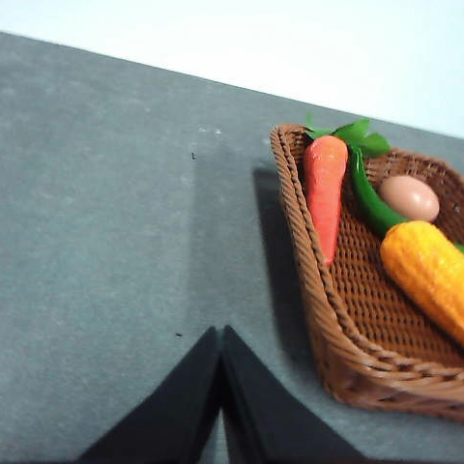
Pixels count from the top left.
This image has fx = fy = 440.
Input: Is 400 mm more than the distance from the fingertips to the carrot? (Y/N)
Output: Y.
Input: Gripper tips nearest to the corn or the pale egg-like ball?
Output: The corn.
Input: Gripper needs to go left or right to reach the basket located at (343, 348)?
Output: Right.
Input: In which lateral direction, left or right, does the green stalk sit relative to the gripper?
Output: Right.
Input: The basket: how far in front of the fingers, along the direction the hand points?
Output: About 72 mm.
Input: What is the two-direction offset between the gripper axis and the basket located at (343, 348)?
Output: Right 57 mm and down 54 mm.
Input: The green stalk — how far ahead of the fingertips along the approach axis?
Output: About 295 mm.
